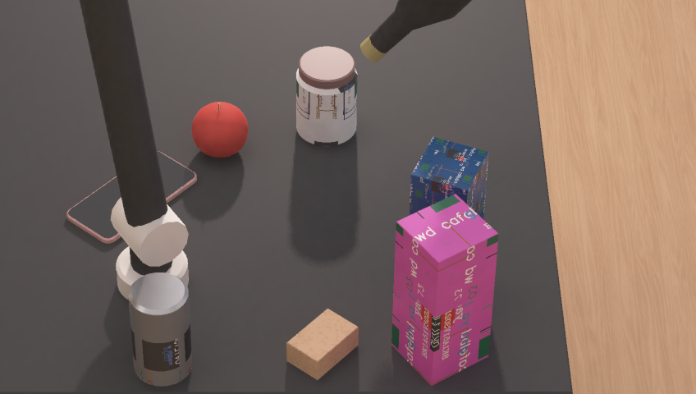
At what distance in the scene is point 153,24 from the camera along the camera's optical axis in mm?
2909

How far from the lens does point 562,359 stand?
245.9cm

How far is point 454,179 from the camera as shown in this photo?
7.856 ft

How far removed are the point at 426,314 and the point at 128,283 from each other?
365 mm

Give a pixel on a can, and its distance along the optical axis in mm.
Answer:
(160,328), 2353 mm

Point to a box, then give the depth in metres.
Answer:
(443, 288), 2.329 metres

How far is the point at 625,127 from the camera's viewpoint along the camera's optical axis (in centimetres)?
406.4

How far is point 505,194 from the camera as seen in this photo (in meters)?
2.67

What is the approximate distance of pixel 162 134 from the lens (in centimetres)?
274.2

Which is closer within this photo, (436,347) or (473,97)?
(436,347)

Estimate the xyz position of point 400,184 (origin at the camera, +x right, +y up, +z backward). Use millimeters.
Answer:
(66, 16, -2677)

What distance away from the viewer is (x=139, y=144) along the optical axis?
2.36 meters

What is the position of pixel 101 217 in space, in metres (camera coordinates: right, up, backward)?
(-0.299, -0.025, -2.612)

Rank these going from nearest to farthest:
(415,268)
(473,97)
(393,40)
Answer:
1. (415,268)
2. (393,40)
3. (473,97)

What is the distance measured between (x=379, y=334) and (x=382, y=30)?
14.33 inches

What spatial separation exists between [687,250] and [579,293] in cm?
22.8

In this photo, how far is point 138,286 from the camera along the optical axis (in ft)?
7.76

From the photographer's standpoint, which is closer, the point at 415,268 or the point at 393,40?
the point at 415,268

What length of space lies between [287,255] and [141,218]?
0.724ft
